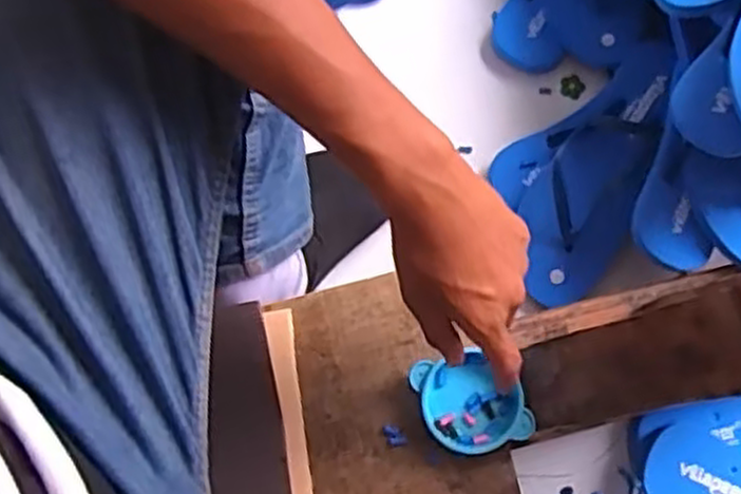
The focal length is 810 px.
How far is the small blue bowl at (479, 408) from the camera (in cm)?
57.8
